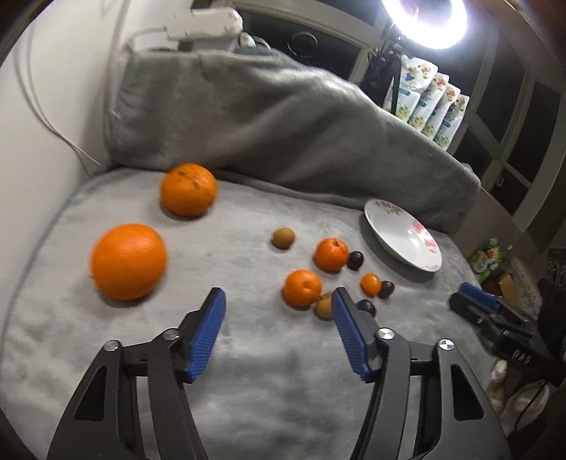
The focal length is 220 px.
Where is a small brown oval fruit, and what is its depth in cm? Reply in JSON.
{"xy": [283, 237], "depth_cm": 25.6}
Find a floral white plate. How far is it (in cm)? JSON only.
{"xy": [402, 235], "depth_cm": 37.5}
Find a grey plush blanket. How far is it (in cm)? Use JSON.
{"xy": [286, 126], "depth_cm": 28.2}
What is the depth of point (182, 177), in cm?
22.8
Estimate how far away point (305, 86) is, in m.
0.253
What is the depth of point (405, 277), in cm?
29.3
